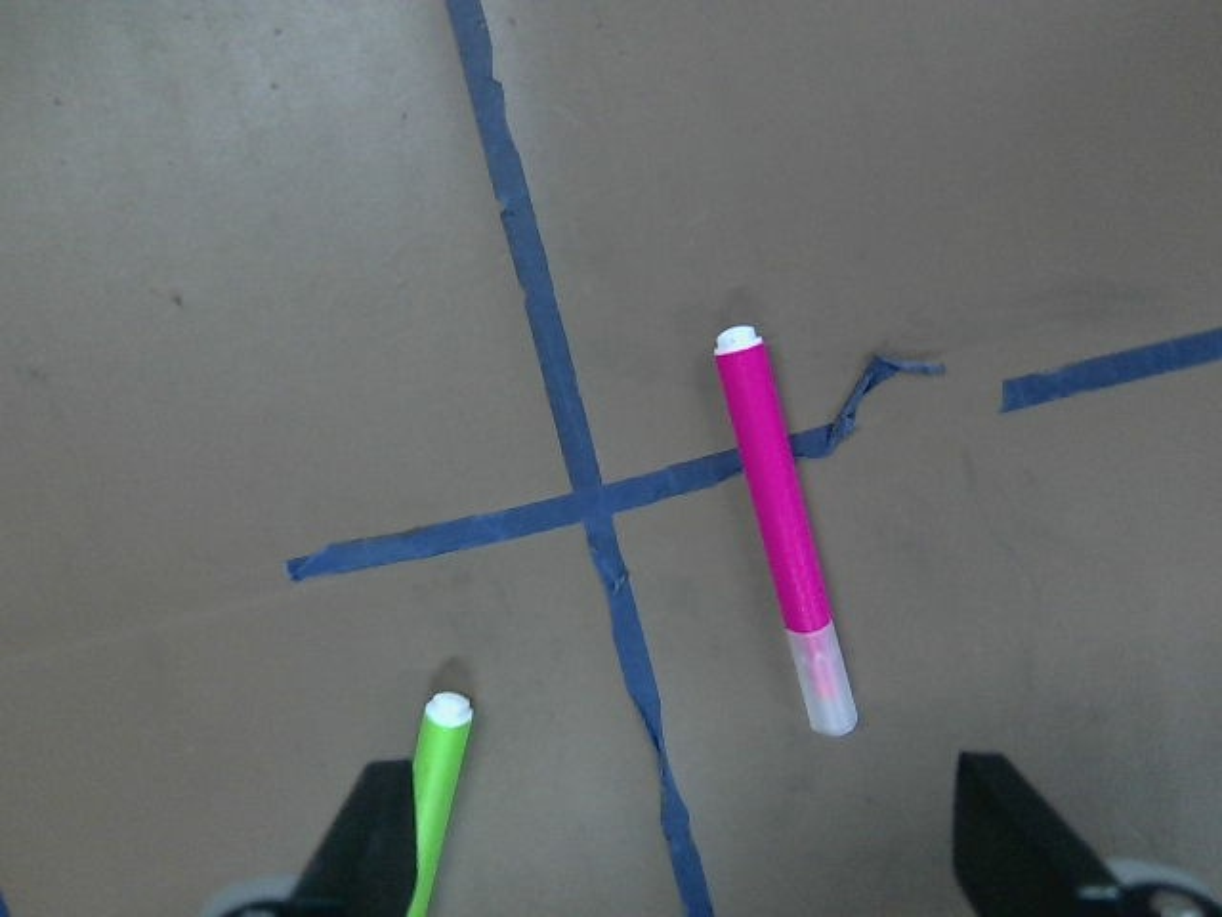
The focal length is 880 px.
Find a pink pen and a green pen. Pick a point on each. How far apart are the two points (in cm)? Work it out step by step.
Pink pen: at (760, 430), depth ≈ 27.4 cm
Green pen: at (447, 715), depth ≈ 28.5 cm
Offset in the image plane ≈ 13.5 cm
Depth offset = 28.5 - 27.4 = 1.1 cm
Straight-line distance = √(offset in the image plane² + depth offset²) = √(13.5² + 1.1²) = 13.5 cm
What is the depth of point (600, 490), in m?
0.286
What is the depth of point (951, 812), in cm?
30.4
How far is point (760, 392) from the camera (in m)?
0.272
